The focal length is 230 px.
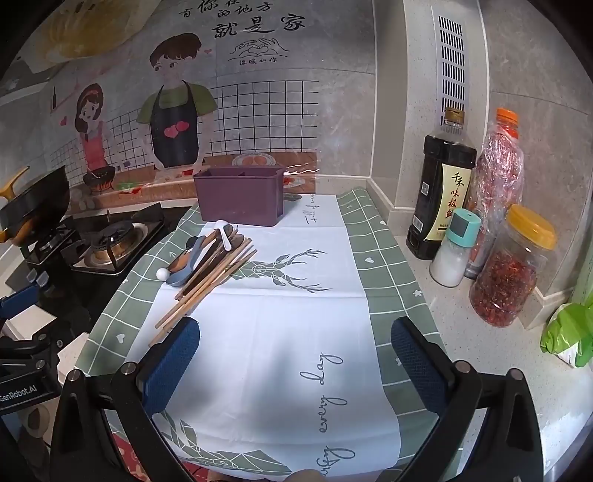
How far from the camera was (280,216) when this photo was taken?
19.57 inches

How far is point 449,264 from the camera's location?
0.951 ft

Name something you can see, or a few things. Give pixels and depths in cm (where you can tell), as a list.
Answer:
- cloth (282, 334): 25.0 cm
- bench (481, 370)

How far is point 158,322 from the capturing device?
0.247 meters

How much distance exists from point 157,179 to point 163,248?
1.202 feet

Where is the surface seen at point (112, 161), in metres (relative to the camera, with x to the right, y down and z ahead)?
(-0.623, -0.309, 0.545)

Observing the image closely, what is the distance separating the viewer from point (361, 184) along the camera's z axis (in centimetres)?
57.5

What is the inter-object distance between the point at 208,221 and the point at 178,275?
0.189 m

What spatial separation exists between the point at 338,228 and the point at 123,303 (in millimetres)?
407

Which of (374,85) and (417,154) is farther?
(374,85)

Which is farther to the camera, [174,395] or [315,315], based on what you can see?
[315,315]

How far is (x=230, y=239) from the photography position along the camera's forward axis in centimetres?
41.2

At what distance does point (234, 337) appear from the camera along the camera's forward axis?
0.801ft

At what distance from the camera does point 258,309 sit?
0.915ft

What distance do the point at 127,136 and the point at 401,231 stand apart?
81.3 cm

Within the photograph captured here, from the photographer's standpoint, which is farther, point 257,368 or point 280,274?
point 280,274

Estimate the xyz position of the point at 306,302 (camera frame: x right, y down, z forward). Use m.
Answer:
(0.015, 0.065, 0.287)

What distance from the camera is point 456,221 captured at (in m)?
0.263
